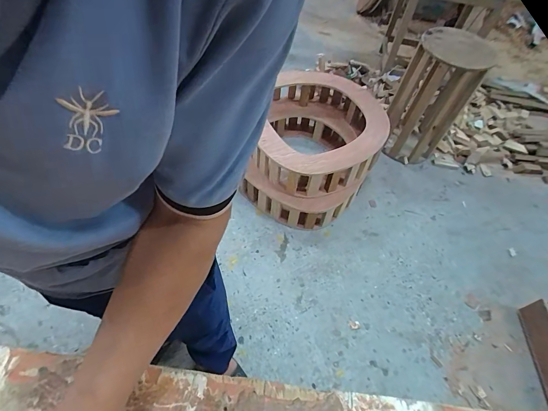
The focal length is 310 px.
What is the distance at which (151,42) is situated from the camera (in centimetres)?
15.0

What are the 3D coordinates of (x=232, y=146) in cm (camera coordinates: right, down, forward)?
(-3.1, -4.5, 23.9)

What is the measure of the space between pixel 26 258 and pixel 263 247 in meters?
1.115

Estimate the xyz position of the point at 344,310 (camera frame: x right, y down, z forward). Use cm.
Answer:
(27.0, 40.1, 120.4)

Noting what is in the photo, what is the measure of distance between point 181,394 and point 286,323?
2.761ft

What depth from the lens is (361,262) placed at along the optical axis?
1317mm

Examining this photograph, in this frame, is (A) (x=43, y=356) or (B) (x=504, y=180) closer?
(A) (x=43, y=356)

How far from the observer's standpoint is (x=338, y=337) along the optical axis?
1.147m

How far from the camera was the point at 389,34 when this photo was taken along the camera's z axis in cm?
223.0

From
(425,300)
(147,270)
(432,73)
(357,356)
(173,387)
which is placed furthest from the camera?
(432,73)

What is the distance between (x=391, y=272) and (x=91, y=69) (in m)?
1.386

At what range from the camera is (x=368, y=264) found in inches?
51.84

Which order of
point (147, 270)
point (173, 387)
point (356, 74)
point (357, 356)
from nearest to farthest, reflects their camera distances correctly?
point (147, 270)
point (173, 387)
point (357, 356)
point (356, 74)

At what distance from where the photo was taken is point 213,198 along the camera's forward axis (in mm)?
259

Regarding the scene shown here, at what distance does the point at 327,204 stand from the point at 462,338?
718mm

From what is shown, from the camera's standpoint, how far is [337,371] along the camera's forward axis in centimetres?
108.6

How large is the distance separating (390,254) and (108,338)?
1261mm

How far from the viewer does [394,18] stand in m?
2.269

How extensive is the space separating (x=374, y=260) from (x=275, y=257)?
0.420 metres

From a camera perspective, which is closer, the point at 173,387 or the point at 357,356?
the point at 173,387

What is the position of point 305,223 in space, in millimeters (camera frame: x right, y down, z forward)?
(136, 78, 1350)

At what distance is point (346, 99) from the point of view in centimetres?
164.3

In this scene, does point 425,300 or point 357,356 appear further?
point 425,300
